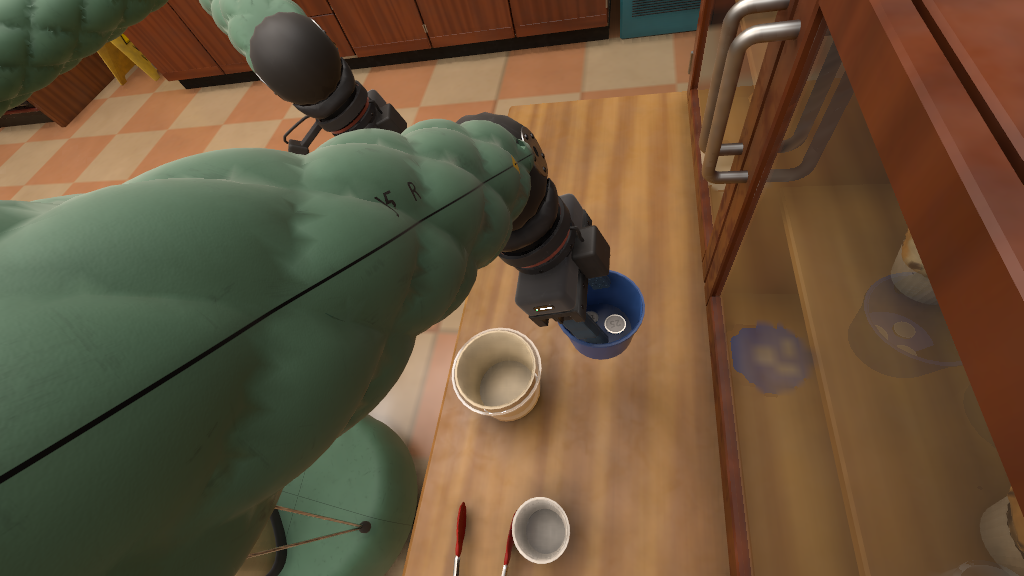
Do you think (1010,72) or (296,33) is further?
(296,33)

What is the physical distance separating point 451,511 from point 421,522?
4.0 centimetres

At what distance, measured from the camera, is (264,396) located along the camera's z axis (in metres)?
0.08

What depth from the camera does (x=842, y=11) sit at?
0.24 m

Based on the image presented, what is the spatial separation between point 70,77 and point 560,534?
4715 millimetres

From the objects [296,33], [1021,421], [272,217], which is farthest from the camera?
[296,33]

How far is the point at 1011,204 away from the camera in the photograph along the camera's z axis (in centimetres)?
14.0

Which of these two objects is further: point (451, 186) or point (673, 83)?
point (673, 83)

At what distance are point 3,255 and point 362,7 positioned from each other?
2.86 m

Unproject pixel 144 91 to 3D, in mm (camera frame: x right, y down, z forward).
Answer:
(-2781, -1487, 3248)

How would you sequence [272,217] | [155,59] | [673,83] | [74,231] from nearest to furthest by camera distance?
[74,231]
[272,217]
[673,83]
[155,59]

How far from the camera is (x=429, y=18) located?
2356mm

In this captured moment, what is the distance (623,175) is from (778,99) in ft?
1.43

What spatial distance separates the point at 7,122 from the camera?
3372 millimetres

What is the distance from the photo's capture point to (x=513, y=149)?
0.26 m

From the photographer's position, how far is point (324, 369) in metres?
0.09

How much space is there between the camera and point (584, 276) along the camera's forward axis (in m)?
0.38

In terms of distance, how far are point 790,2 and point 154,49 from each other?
148.78 inches

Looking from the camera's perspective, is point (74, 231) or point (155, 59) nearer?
point (74, 231)

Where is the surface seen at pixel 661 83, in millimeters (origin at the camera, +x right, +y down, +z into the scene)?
(731, -999, 2098)

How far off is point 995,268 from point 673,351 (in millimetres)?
461

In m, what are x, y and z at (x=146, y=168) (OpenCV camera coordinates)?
(-2.264, -0.740, 2.658)

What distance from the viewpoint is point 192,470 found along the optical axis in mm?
64
